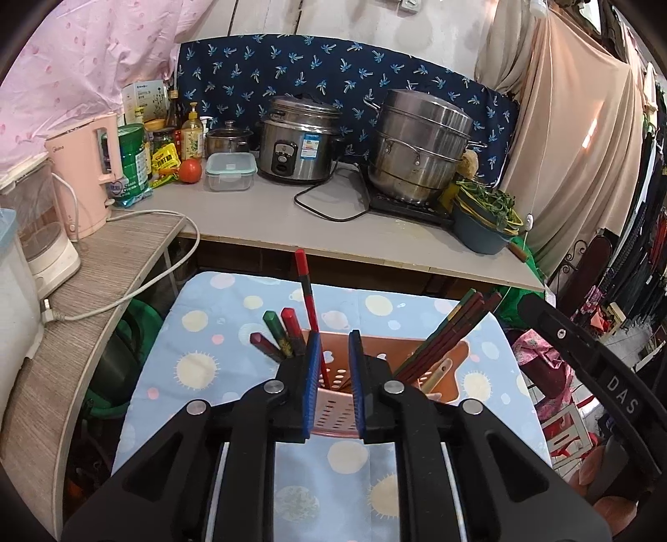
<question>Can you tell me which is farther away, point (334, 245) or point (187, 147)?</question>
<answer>Point (187, 147)</answer>
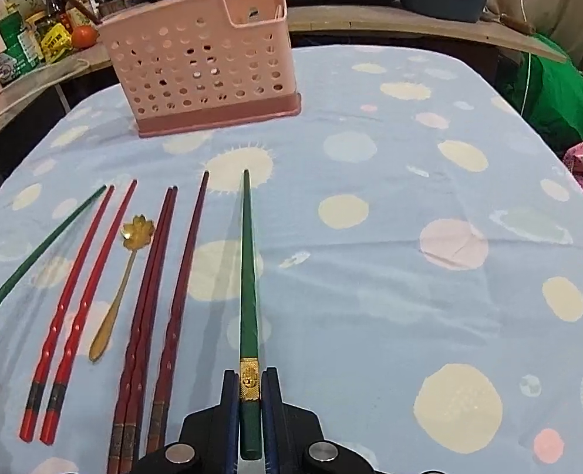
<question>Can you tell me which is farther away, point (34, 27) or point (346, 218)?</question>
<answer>Point (34, 27)</answer>
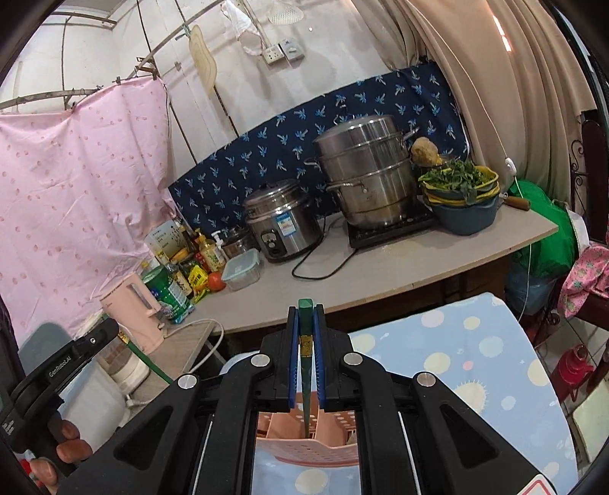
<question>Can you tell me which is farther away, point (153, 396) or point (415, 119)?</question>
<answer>Point (415, 119)</answer>
